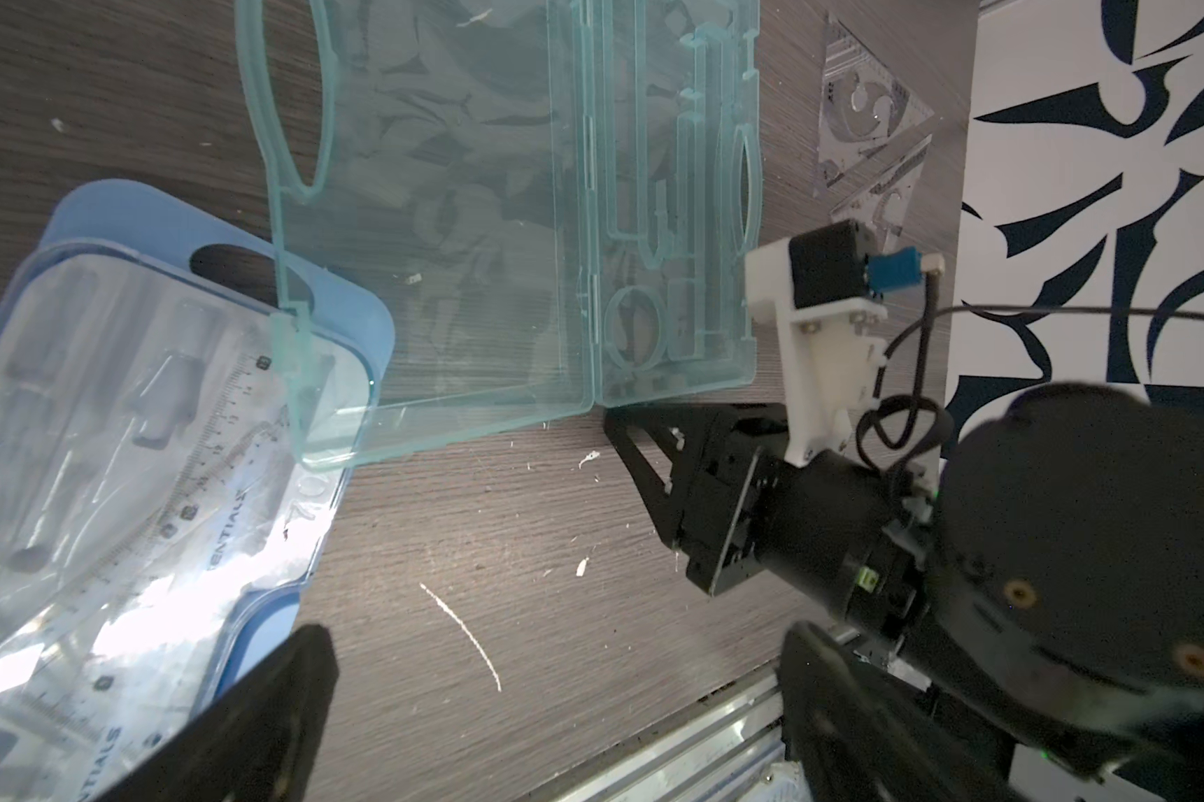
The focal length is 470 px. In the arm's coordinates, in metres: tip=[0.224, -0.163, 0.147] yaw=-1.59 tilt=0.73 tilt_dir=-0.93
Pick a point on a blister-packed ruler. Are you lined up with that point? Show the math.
Blister-packed ruler: at (205, 491)
Going straight down, the gripper lands at: (367, 503)
Gap right in the picture ~ -0.056 m
Gap up in the picture ~ 0.017 m
Picture right, in the arm's axes = (cos(yaw), sin(yaw)) = (cos(-1.59), sin(-1.59)) = (-0.019, -1.000)
Picture up, in the arm's axes = (-sin(yaw), cos(yaw)) = (1.000, -0.019)
Move = gap right * picture right + gap up * picture up = -0.056 * (-0.019, -1.000) + 0.017 * (1.000, -0.019) = (0.018, 0.056) m
Goal = tip + move = (0.224, -0.163) + (0.018, 0.056) = (0.242, -0.107) m
Length of the move = sqrt(0.018**2 + 0.056**2) = 0.059 m
Lined up (within 0.02 m)? 0.059 >= 0.02, so no
